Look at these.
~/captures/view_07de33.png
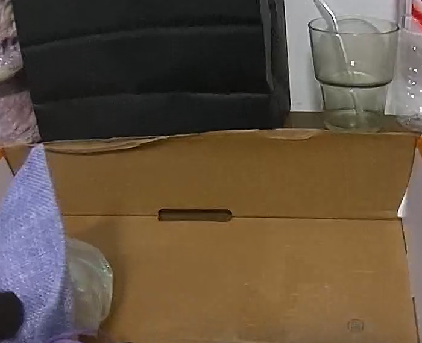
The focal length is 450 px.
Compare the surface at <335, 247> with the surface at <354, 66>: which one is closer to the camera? The surface at <335, 247>.
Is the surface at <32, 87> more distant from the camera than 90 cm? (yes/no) No.
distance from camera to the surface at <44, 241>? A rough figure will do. 21 cm.
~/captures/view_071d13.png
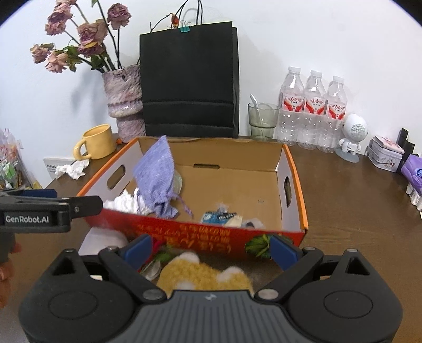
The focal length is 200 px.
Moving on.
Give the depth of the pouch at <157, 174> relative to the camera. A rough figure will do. 30 cm.
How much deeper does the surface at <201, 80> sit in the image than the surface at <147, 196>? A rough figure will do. 12 cm.
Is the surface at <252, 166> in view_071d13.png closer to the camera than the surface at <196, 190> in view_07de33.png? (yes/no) No.
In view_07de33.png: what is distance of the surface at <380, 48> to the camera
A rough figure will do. 38 cm.
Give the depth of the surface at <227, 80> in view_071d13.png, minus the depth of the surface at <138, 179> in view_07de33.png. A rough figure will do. 5 cm.
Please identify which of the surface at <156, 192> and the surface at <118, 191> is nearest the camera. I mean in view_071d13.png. The surface at <156, 192>.
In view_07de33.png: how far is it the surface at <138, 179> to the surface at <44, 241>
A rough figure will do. 13 cm.
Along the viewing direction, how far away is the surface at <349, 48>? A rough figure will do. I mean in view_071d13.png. 33 cm.
